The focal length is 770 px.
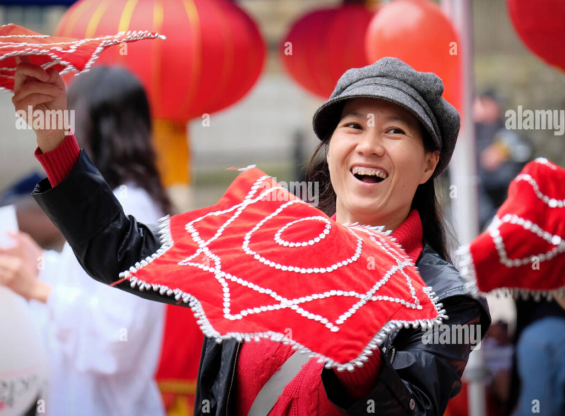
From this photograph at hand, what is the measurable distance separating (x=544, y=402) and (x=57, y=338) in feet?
5.53

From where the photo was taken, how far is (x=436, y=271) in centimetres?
146

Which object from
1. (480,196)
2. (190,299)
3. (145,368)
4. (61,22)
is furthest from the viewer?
(480,196)

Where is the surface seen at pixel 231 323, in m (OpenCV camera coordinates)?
(-0.08, 0.17, 1.16)

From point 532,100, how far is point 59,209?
29.9ft

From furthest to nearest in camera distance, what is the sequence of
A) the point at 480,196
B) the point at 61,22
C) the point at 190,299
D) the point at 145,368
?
the point at 480,196 > the point at 61,22 > the point at 145,368 > the point at 190,299

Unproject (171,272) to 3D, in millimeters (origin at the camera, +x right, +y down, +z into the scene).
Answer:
(-186, 107, 1282)

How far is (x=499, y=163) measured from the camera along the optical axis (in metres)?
5.98

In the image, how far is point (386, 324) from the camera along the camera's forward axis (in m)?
1.19

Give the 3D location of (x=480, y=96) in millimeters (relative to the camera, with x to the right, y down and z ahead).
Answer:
(1639, -921, 6358)

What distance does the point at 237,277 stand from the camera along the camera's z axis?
1237 mm

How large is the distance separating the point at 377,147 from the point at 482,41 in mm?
9467

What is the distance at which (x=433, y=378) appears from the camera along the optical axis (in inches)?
50.8

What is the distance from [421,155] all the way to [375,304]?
1.32 feet

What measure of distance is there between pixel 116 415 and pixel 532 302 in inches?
61.7

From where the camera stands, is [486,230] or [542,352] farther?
[542,352]

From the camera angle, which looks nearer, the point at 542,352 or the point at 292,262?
the point at 292,262

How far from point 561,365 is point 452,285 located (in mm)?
1525

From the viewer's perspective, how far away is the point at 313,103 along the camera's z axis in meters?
10.2

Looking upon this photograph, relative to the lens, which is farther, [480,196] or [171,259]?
[480,196]

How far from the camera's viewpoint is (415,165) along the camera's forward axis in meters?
1.47

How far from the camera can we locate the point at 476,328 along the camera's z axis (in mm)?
1431

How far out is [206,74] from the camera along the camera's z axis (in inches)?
118
